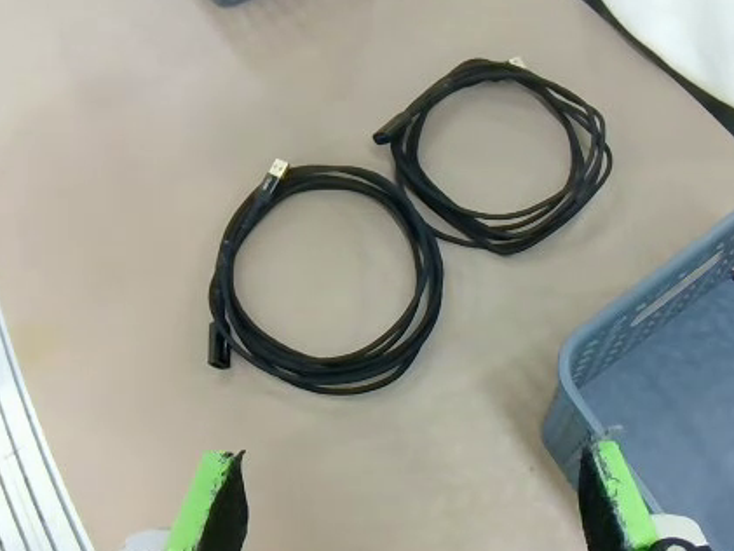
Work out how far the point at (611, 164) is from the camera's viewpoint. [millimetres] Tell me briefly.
The z-distance from the camera to the point at (611, 164) is 453 mm.
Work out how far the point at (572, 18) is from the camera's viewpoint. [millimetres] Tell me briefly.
The z-distance from the camera to the point at (572, 18) is 550 mm.
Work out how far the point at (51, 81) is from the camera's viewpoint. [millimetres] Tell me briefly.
The z-distance from the camera to the point at (51, 81) is 571 mm.
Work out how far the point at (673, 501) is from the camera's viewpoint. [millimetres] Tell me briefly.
The z-distance from the camera to the point at (673, 501) is 357 mm.
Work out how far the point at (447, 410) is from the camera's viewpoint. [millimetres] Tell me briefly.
The z-distance from the camera to the point at (447, 410) is 402 mm.
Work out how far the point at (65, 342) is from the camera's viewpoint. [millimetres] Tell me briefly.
The z-distance from the camera to the point at (65, 342) is 445 mm.
